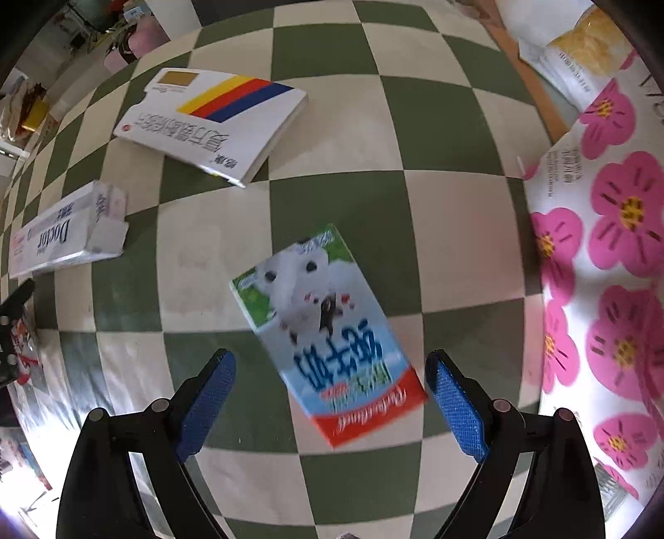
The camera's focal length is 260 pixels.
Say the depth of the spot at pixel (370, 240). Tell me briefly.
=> Looks like 4.8 in.
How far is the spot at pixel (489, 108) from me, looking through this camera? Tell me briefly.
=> Roughly 4.8 in.
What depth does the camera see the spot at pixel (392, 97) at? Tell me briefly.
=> Somewhere near 4.9 in.
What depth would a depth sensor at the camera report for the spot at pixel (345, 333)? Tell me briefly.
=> Somewhere near 4.2 in.
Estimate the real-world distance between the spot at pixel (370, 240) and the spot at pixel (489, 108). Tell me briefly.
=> approx 5.4 in
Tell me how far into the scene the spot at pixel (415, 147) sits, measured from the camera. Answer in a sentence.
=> Its depth is about 4.9 in.
